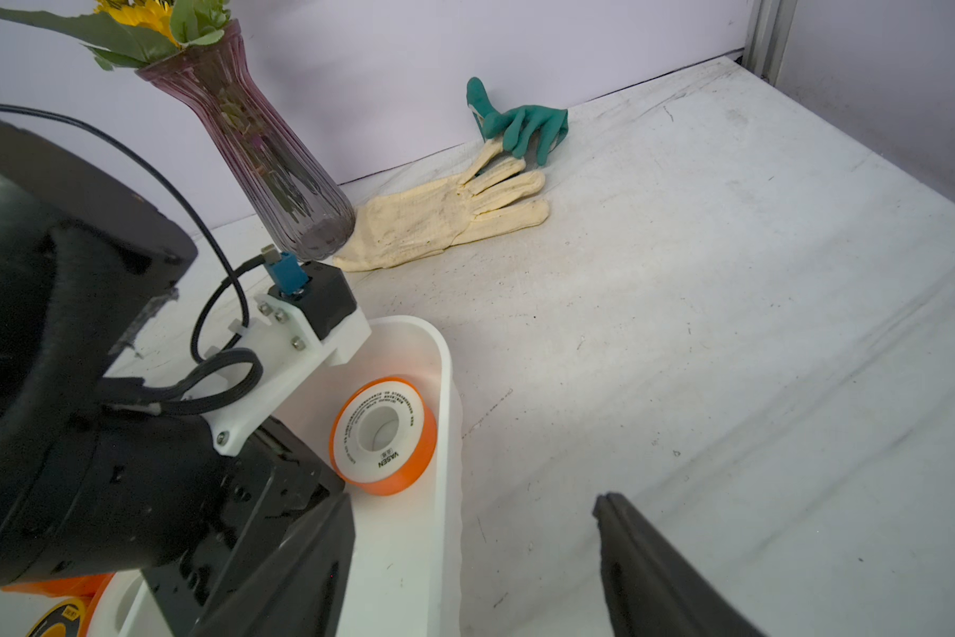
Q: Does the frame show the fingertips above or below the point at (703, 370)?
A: below
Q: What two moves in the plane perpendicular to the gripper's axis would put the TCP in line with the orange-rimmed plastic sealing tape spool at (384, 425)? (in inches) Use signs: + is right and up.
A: (-2.4, -3.7)
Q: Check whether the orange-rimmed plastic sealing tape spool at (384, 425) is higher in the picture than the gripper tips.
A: yes
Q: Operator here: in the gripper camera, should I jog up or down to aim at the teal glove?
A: up
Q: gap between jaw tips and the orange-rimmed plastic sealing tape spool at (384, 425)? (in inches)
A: 6.7
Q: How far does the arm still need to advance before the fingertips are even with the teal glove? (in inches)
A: 15.1
